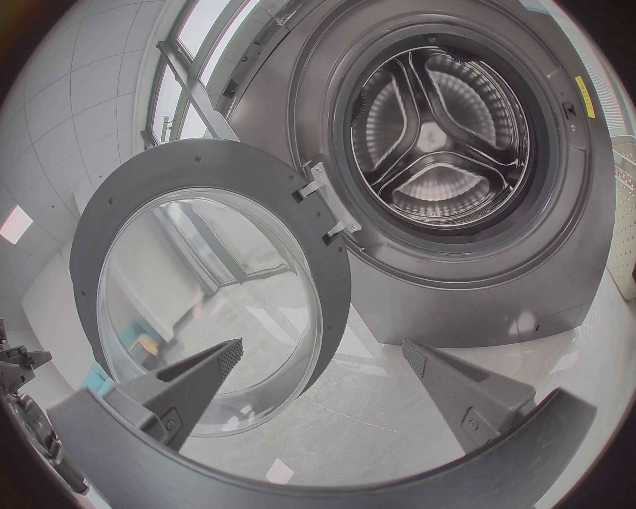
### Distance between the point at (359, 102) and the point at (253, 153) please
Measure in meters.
0.169 m

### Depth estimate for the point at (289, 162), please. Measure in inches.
10.6 in

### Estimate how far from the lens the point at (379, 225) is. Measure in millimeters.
266 mm

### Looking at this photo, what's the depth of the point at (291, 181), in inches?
9.2 in

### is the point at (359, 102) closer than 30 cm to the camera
yes

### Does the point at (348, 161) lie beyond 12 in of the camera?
no

